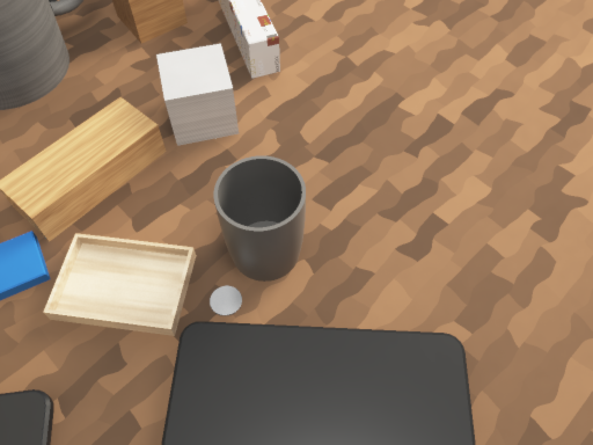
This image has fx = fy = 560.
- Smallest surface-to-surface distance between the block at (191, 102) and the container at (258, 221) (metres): 0.07
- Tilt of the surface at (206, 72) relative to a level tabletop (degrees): 0
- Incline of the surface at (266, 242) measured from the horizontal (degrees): 89
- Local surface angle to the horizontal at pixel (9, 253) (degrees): 0
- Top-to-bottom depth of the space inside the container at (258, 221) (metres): 0.06
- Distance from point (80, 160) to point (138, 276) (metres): 0.08
